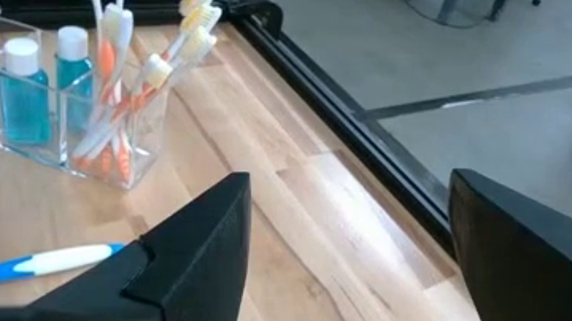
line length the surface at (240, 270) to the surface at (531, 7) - 4.58 m
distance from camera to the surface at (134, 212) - 0.42 m
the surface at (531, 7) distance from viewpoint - 4.02 m
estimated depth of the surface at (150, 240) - 0.08 m
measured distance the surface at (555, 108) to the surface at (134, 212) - 2.80 m
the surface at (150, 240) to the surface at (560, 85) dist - 3.35 m
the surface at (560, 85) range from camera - 2.96 m
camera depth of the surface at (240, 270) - 0.10 m
